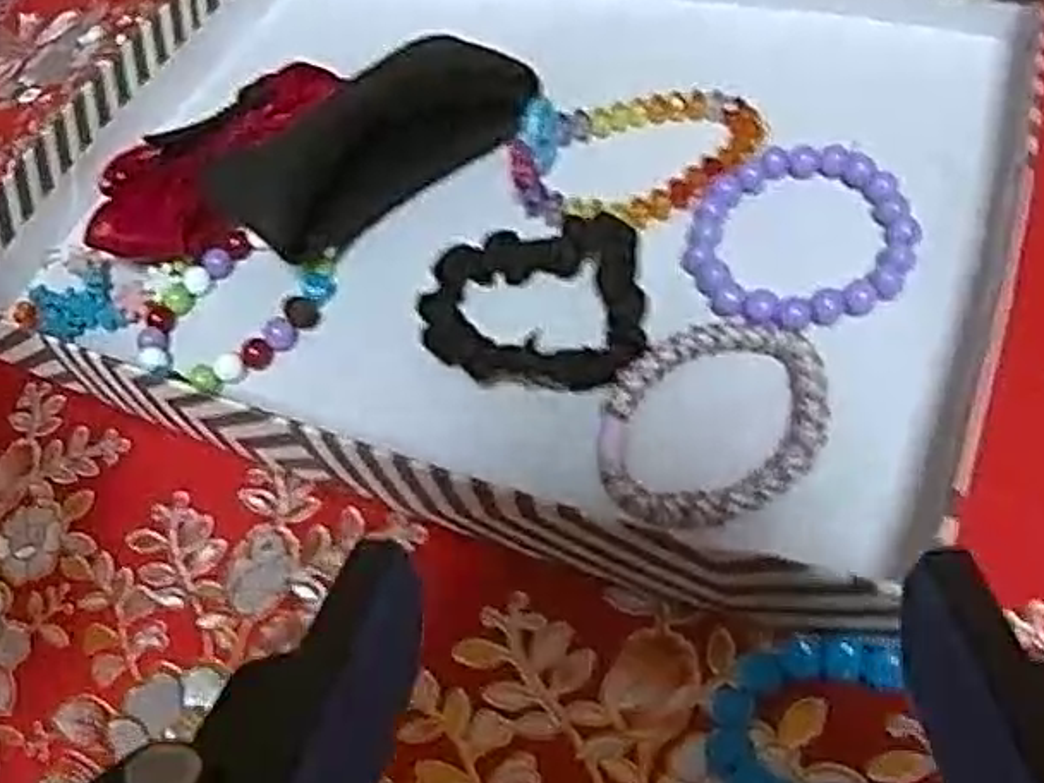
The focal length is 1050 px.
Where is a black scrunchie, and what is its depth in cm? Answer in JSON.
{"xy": [598, 241], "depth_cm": 29.5}
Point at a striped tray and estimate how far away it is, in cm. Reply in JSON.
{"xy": [665, 565], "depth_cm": 21.6}
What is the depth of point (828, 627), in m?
0.21
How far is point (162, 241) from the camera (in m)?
0.32
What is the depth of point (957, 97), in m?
0.33
